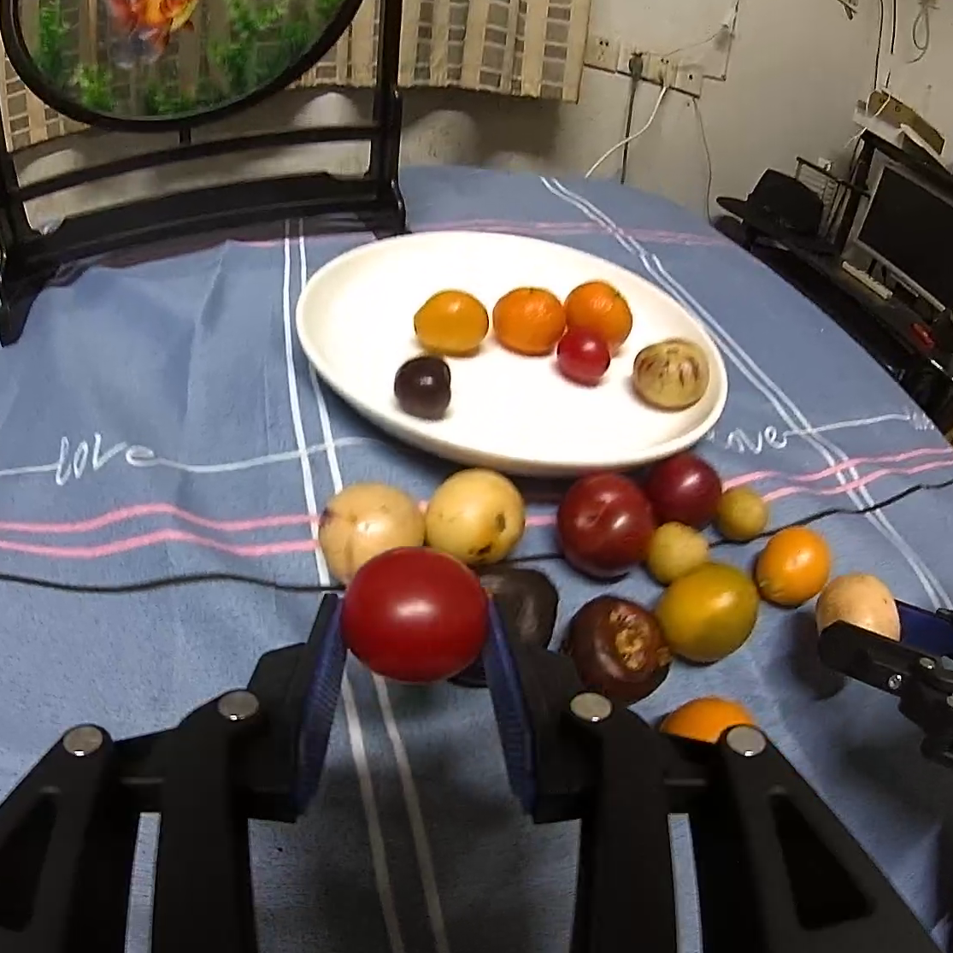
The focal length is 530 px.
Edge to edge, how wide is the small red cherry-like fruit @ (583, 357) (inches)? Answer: 1.2
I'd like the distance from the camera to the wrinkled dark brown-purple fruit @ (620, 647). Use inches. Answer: 6.5
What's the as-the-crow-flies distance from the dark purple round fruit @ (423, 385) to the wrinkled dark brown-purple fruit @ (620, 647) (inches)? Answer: 5.7
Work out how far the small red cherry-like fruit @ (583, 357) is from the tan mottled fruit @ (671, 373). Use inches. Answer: 2.0
